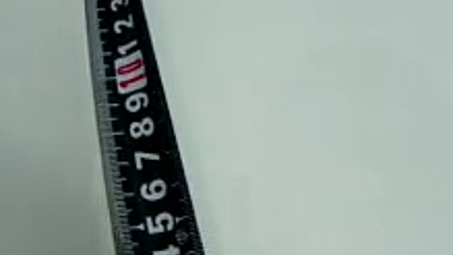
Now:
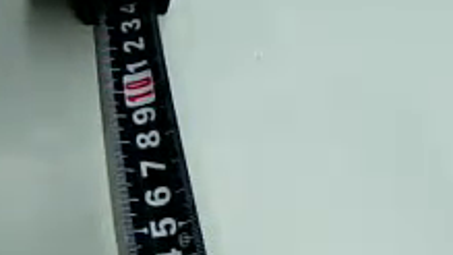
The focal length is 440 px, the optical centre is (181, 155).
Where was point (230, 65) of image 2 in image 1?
out of view
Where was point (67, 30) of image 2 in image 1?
out of view
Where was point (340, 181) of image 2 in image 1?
out of view
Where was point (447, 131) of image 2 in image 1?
out of view
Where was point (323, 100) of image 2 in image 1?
out of view
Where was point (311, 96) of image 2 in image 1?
out of view
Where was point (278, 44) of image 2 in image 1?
out of view
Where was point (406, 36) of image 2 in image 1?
out of view
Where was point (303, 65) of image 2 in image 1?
out of view
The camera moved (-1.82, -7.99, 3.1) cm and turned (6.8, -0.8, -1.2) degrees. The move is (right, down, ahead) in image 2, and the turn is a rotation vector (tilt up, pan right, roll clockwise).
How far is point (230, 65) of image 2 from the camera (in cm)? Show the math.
Match in image 1: out of view, so can't triangulate
Depth by eye ≈ 16.8 cm
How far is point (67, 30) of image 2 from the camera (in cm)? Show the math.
Match in image 1: out of view, so can't triangulate
Depth by eye ≈ 17.5 cm
